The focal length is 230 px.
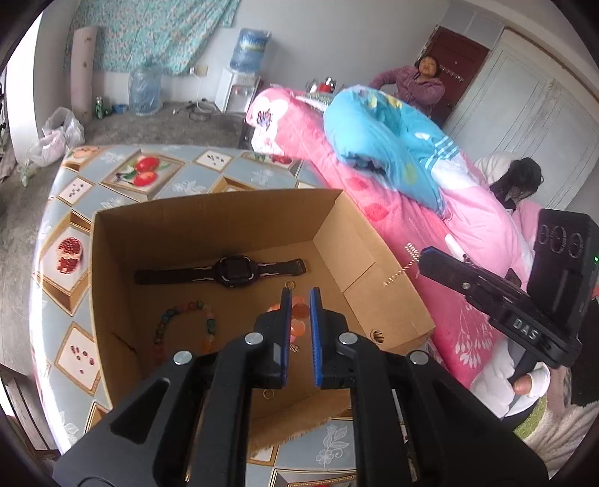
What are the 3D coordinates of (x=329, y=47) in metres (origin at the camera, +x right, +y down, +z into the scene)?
(0.268, -1.830, 1.629)

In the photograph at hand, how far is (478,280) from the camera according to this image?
4.66 inches

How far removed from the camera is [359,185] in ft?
1.675

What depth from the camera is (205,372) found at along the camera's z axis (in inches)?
2.58

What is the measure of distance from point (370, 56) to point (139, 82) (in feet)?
7.274

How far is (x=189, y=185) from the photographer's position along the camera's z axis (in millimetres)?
364

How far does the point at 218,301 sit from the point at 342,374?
230mm

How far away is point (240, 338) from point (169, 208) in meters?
0.176

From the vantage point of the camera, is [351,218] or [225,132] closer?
[351,218]

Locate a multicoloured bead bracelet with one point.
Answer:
(186,321)

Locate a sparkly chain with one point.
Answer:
[411,251]

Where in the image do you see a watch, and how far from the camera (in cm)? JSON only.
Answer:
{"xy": [228, 270], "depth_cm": 28.0}

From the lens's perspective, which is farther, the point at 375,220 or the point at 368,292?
the point at 375,220

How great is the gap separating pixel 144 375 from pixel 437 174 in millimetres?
759

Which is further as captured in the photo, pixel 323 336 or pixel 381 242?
pixel 381 242

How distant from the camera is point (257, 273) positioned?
0.980 ft

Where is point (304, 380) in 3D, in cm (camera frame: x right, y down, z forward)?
(0.4, 16.9, 23.7)

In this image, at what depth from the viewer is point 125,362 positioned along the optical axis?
0.134 m

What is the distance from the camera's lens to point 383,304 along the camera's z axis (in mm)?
272

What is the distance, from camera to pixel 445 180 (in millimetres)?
552
